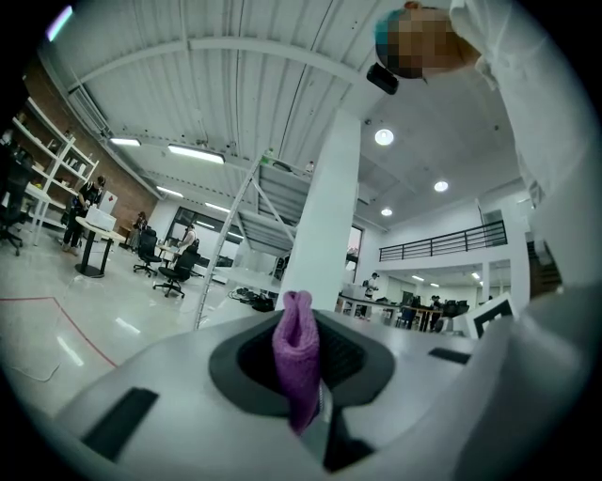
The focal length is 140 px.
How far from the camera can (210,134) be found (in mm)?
1849

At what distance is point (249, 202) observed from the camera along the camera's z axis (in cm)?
416.8

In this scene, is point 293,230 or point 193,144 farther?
point 193,144

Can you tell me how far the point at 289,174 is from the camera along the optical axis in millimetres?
1047

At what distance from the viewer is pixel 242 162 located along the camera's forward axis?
2.360m

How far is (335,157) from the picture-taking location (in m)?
0.847

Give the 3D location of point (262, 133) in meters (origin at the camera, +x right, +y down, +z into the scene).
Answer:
(-0.527, -1.573, 1.763)

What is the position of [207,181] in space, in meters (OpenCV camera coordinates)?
(-2.553, -1.651, 3.401)

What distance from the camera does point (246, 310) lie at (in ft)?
4.516

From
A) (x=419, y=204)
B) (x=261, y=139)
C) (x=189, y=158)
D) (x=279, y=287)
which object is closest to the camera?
(x=279, y=287)

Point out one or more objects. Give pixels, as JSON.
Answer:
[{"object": "cloth", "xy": [298, 362]}]

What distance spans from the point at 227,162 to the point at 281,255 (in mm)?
1995

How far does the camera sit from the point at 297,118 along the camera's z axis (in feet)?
4.724

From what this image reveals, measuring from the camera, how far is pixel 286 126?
1.579m

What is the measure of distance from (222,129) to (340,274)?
2612 mm

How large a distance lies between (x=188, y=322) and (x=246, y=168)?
273.9 centimetres

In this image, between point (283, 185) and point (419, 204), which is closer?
point (283, 185)

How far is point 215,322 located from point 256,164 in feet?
3.902
